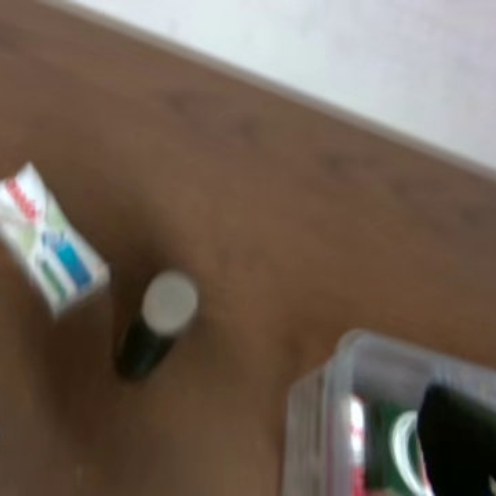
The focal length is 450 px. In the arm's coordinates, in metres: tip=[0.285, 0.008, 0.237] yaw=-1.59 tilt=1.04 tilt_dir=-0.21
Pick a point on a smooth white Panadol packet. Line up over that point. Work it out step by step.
Smooth white Panadol packet: pixel (62, 263)
Where the gripper would land: (76, 484)
Gap right in the picture ≈ -0.034 m
Gap up in the picture ≈ 0.145 m
Picture right, in the arm's axes = (cos(yaw), sin(yaw)) = (cos(-1.59), sin(-1.59)) = (-0.019, -1.000)
Picture up, in the arm's axes = (-sin(yaw), cos(yaw)) = (1.000, -0.019)
Move = gap right × picture right + gap up × picture up = -0.034 × (-0.019, -1.000) + 0.145 × (1.000, -0.019) = (0.146, 0.031) m
New position = tip + move = (0.285, 0.008) + (0.146, 0.031) = (0.431, 0.039) m
Length of the move = √(0.146² + 0.031²) = 0.149 m
Lined up to begin with (within 0.02 m)? 0.149 ≥ 0.02, so no
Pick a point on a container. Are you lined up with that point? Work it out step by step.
Container: pixel (380, 369)
Where the gripper would land: (76, 484)
Gap right in the picture ≈ 0.210 m
Gap up in the picture ≈ 0.079 m
Picture right, in the arm's axes = (cos(yaw), sin(yaw)) = (cos(-1.59), sin(-1.59)) = (-0.019, -1.000)
Picture up, in the arm's axes = (-sin(yaw), cos(yaw)) = (1.000, -0.019)
Move = gap right × picture right + gap up × picture up = 0.210 × (-0.019, -1.000) + 0.079 × (1.000, -0.019) = (0.075, -0.212) m
New position = tip + move = (0.285, 0.008) + (0.075, -0.212) = (0.360, -0.204) m
Length of the move = √(0.075² + (-0.212)²) = 0.225 m
Lined up (within 0.02 m)? 0.225 ≥ 0.02, so no
